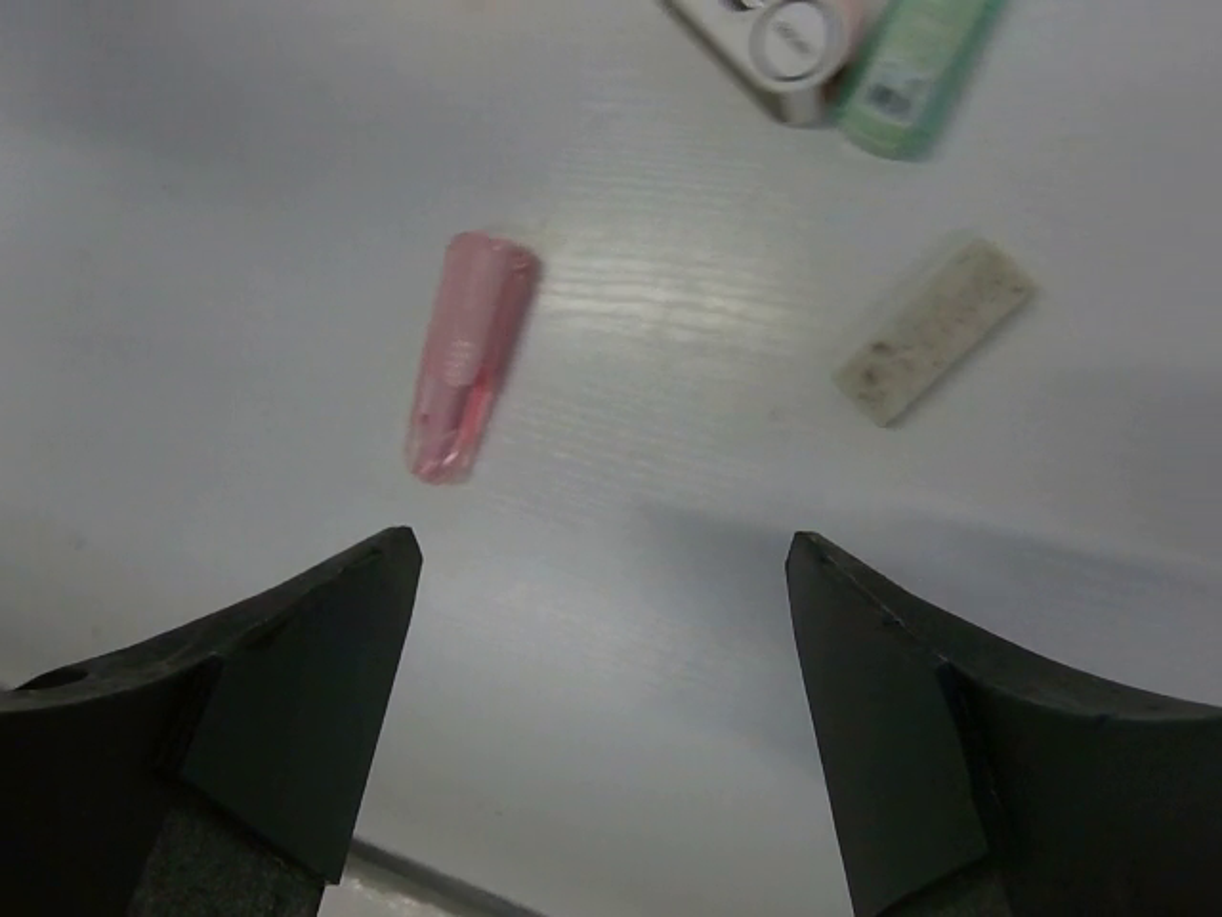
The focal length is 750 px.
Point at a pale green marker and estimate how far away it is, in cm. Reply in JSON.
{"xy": [905, 85], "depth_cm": 19.4}
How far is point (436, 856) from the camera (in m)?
0.284
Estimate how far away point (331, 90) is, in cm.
26.2
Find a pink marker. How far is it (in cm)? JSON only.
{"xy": [489, 276], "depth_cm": 23.7}
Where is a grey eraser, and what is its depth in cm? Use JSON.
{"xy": [951, 310], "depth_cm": 19.9}
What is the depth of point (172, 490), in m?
0.305
